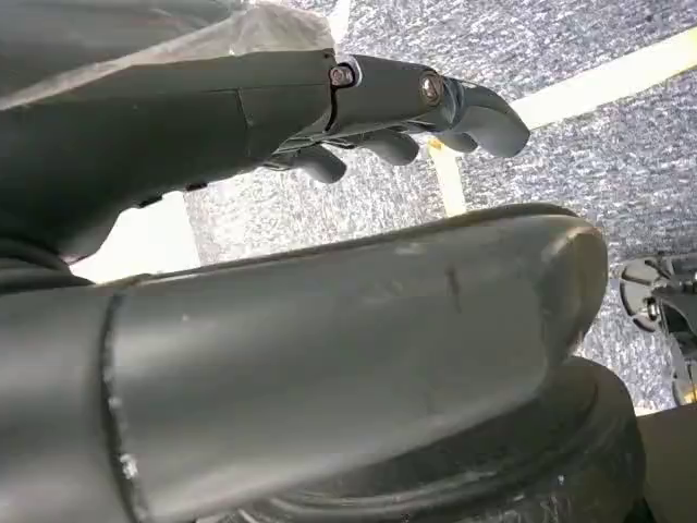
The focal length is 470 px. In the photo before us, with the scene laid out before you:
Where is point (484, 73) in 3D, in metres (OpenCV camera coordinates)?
(0.196, -0.271, 0.657)

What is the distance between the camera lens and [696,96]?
464mm

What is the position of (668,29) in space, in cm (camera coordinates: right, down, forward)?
(34.4, -25.0, 46.9)

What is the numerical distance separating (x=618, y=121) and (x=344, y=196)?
1.814 ft

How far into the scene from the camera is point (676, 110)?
0.48 m

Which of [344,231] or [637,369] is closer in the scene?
[637,369]

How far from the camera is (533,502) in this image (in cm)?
8.7

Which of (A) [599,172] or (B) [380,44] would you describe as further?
(B) [380,44]

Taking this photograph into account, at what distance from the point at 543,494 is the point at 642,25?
58.0 centimetres

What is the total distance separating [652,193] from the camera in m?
0.52

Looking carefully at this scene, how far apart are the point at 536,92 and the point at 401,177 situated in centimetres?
29.1

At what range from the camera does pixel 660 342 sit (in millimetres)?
566

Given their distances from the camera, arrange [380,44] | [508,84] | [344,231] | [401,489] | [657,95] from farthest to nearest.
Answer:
[344,231] > [380,44] > [508,84] > [657,95] > [401,489]

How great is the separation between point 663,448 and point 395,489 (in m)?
0.12

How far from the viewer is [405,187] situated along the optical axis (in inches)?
32.81

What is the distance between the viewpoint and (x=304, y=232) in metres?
1.12

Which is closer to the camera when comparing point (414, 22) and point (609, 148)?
point (609, 148)

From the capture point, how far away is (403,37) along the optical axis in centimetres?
74.9

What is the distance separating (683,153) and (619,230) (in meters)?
0.12

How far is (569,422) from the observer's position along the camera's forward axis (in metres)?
0.10

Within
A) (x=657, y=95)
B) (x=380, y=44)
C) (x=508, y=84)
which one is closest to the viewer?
(x=657, y=95)

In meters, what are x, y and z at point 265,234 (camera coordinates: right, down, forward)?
(-0.215, -0.070, 1.255)

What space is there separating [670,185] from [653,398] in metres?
0.30
